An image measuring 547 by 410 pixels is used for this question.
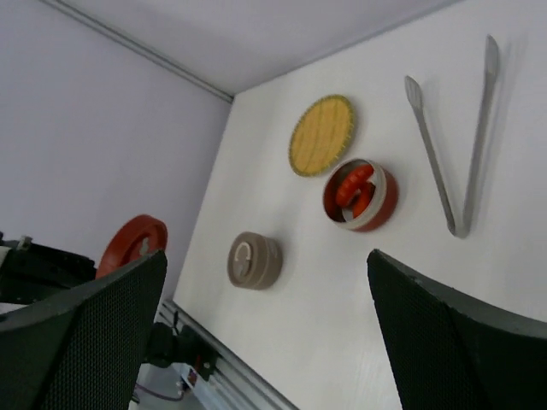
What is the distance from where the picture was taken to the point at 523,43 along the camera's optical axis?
1.413 feet

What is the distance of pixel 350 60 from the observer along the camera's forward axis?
0.699 m

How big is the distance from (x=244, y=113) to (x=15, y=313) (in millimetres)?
1002

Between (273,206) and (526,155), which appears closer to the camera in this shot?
(526,155)

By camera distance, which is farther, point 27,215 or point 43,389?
point 27,215

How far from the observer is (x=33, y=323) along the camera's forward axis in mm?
68

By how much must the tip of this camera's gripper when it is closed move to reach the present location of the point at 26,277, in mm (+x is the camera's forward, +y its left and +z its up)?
(238, 285, -61)

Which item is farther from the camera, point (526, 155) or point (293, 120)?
point (293, 120)

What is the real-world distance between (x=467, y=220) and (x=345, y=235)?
0.656ft

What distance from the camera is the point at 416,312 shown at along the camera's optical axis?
0.325 feet

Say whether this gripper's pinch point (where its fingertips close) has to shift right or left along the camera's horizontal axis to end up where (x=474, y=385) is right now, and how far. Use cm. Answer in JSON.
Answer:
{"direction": "right", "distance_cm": 4.7}

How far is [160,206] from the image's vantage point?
1.069 metres

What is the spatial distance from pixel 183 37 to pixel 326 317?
0.794 meters

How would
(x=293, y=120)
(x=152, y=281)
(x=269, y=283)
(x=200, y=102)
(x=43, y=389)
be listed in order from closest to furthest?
(x=43, y=389), (x=152, y=281), (x=269, y=283), (x=293, y=120), (x=200, y=102)

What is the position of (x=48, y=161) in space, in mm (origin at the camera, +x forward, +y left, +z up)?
(891, 605, 126)

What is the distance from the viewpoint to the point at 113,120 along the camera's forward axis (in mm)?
976

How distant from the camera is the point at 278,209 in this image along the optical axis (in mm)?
750

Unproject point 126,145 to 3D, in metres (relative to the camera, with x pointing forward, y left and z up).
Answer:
(1.001, 0.442, 0.187)

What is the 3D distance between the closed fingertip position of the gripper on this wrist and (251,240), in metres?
0.536

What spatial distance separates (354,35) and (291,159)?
0.945 ft

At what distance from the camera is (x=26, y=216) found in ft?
2.856

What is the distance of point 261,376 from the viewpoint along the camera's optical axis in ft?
2.095

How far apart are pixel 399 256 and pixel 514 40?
32.8cm

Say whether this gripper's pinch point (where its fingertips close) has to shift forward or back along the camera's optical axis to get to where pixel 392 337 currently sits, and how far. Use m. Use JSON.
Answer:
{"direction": "back", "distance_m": 0.030}

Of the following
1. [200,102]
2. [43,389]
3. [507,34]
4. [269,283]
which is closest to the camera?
[43,389]

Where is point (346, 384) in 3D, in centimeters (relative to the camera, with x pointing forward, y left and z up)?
(49.1, -10.8, -26.2)

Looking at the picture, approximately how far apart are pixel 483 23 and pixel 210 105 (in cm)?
84.8
